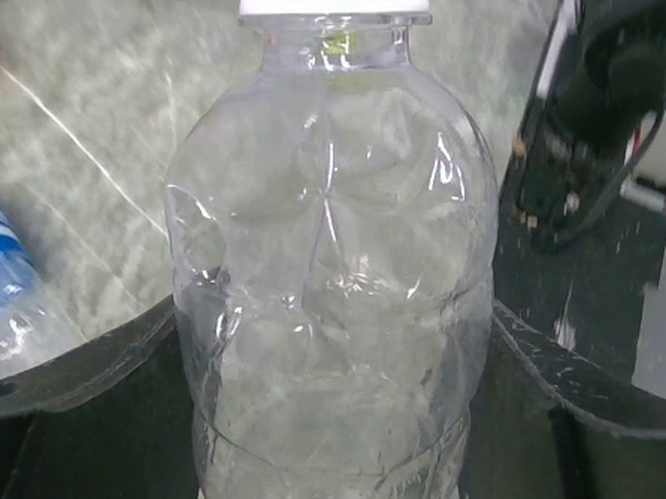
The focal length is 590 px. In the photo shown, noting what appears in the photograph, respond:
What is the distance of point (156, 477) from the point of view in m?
0.105

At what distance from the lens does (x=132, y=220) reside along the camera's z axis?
0.389m

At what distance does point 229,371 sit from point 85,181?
346mm

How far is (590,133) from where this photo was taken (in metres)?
0.415

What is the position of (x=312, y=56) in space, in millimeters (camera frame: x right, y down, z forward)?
(-3, -29, 86)

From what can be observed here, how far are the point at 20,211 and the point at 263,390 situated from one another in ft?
1.164

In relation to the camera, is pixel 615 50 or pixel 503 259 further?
pixel 503 259

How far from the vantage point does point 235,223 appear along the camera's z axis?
9.0 cm

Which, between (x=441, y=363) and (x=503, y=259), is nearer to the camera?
(x=441, y=363)

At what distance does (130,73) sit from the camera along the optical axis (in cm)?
43.7

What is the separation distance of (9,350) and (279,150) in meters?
0.324

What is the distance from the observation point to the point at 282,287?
87 millimetres

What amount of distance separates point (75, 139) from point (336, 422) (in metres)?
0.383

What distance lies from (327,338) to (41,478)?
1.51 inches

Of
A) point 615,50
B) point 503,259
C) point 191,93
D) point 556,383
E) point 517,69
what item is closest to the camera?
point 556,383

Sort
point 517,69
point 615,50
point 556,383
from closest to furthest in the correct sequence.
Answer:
1. point 556,383
2. point 615,50
3. point 517,69

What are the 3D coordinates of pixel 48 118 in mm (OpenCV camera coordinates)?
(-199, -92, 416)

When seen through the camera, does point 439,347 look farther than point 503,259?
No

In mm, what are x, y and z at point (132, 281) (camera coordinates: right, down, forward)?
(-124, 20, 371)

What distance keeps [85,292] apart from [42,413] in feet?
1.050

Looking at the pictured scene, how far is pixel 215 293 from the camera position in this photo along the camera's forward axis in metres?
0.093

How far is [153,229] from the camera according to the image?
387 mm

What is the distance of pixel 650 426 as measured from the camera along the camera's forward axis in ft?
0.196
